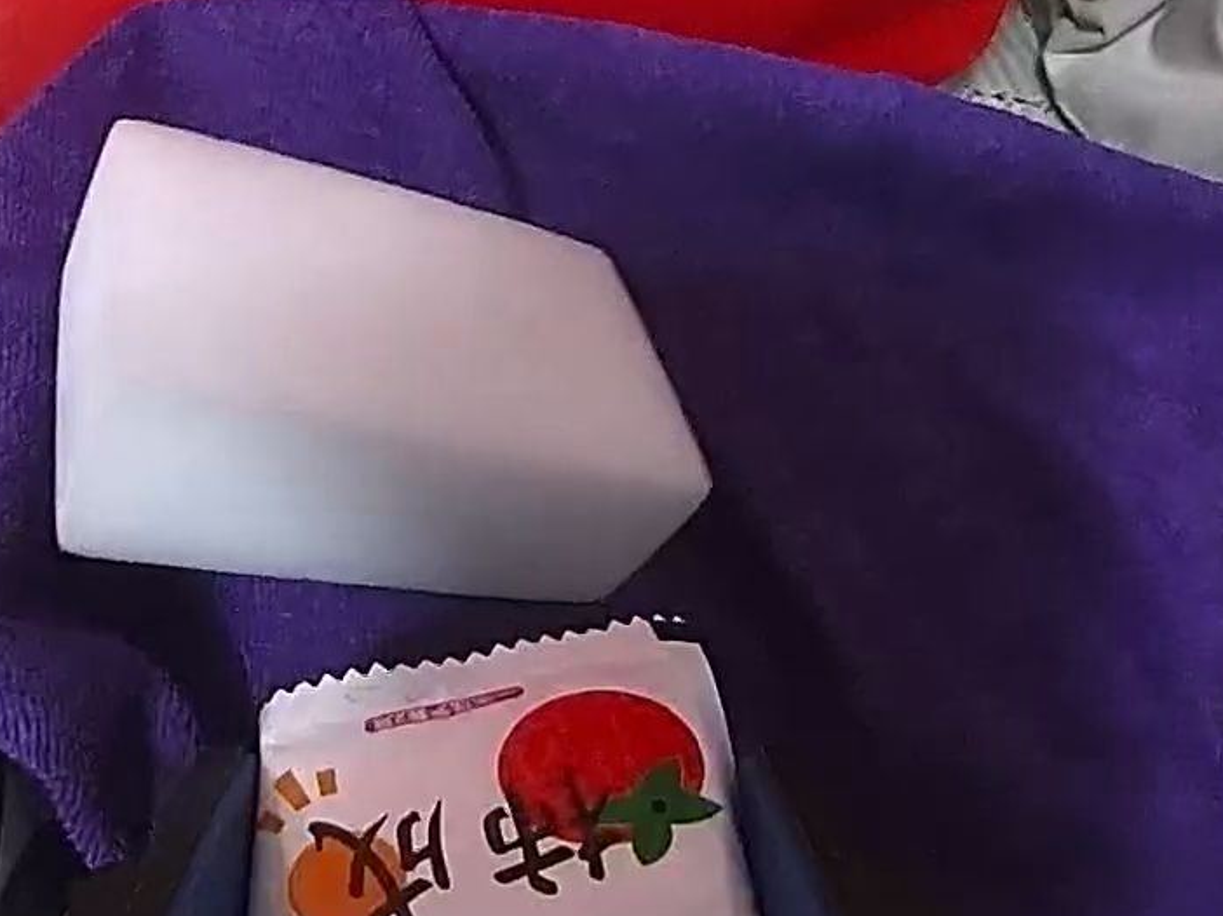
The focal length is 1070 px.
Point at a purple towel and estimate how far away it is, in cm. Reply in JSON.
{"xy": [952, 476], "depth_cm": 18.8}
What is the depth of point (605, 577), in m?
0.15
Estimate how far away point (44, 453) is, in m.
0.13
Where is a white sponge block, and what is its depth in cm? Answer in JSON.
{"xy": [328, 371], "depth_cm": 12.6}
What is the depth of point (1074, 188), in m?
0.20
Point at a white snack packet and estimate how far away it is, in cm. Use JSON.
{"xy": [511, 911], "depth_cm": 10.5}
